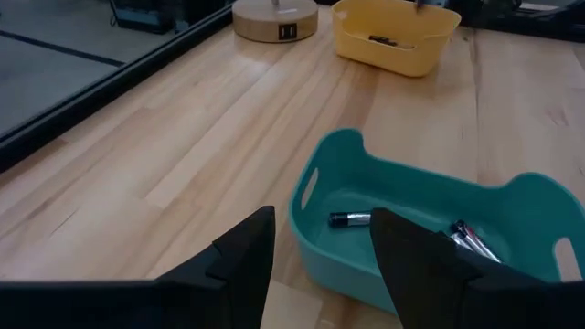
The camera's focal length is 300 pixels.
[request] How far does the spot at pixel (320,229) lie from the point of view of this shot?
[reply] 21.9 centimeters
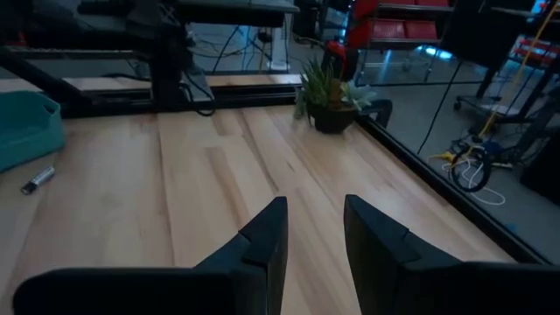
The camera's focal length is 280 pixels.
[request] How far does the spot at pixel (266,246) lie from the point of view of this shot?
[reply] 6.8 centimeters
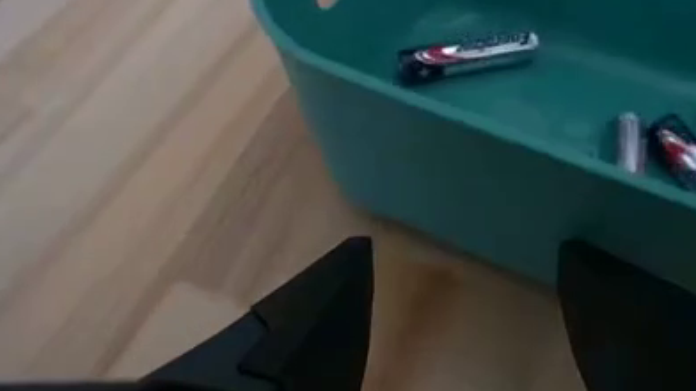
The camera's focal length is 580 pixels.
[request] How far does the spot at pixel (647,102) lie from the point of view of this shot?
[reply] 15.8 centimeters
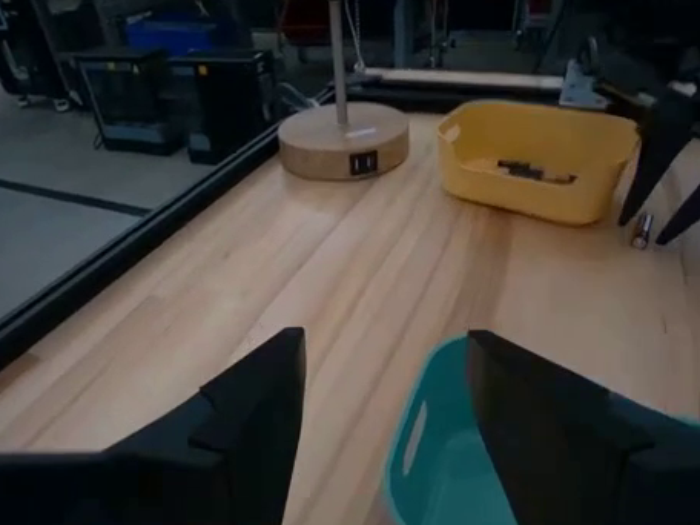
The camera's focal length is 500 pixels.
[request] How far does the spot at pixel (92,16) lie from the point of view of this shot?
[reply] 327.6 centimeters
